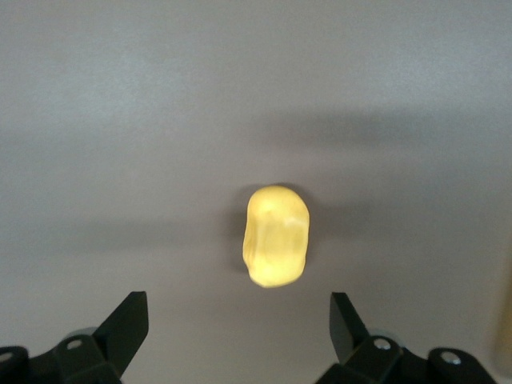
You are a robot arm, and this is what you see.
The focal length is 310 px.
Q: how long the potato near <276, 236> is, in cm?
A: 8.3
Q: Could a parallel gripper set to 9 centimetres close around the potato near <276, 236>? True or false?
A: True.
